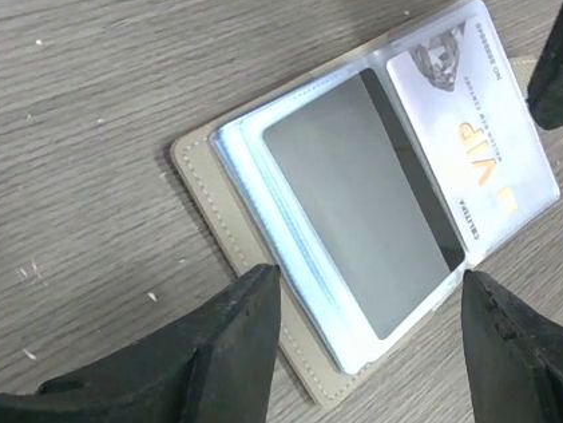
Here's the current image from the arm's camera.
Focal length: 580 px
Q: how far away is pixel (165, 398) from the camera in this shot
A: Around 74 mm
Q: How far are pixel (201, 233) and pixel (347, 281) from each other?
A: Around 51 mm
Q: What depth does the camera see pixel (344, 2) at?
A: Around 220 mm
Q: Identify whichever of pixel (524, 34) and pixel (201, 233) lies farther from the camera.
A: Pixel (524, 34)
